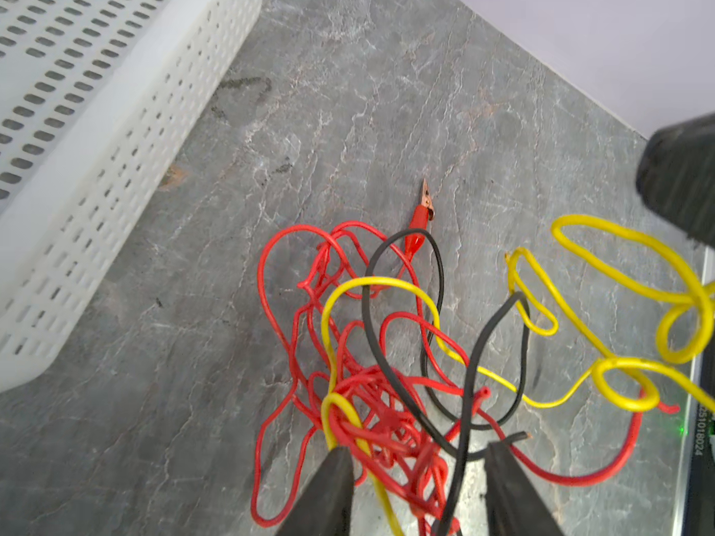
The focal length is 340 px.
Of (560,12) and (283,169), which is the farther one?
(560,12)

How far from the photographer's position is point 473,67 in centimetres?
31.1

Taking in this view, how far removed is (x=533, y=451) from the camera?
210 millimetres

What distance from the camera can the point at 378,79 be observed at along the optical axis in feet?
0.951

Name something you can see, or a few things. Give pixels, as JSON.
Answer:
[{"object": "yellow cable", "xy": [625, 363]}, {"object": "red knot", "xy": [382, 419]}]

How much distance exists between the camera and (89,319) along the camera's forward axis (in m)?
0.207

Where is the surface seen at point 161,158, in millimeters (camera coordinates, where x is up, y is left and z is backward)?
(56, 105, -209)

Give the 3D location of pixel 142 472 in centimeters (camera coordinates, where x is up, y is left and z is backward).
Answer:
(-9.4, 10.3, -18.8)

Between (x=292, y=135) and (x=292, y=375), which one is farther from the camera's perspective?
(x=292, y=135)

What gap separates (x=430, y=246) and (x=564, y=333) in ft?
0.392

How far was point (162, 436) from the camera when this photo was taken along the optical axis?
19.3 centimetres

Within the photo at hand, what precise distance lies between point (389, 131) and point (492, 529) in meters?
0.252

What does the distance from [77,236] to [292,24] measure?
22.8cm

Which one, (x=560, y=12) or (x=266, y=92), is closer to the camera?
(x=266, y=92)

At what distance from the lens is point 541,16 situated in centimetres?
36.1

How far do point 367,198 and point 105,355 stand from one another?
17.2 cm

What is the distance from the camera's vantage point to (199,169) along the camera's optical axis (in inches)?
9.56

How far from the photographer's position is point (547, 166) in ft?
0.942
